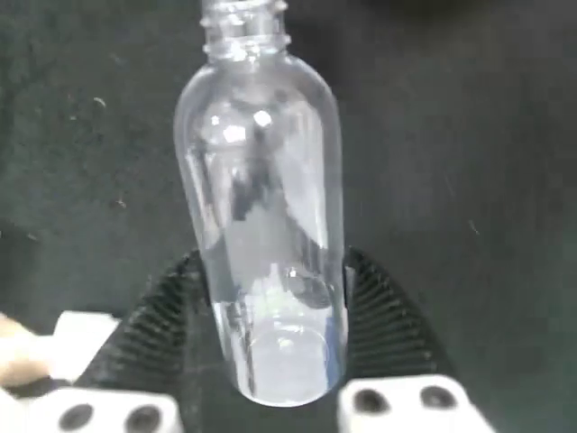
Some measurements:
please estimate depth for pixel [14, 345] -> 159 mm.
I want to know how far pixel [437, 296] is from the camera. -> 164 mm.
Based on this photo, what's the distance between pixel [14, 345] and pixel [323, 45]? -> 158 mm.
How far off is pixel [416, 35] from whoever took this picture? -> 125 mm.
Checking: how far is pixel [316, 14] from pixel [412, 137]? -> 50 mm.
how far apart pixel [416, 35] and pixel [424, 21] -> 4 mm.
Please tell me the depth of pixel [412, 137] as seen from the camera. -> 137 mm.
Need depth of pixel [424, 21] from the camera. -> 124 mm.
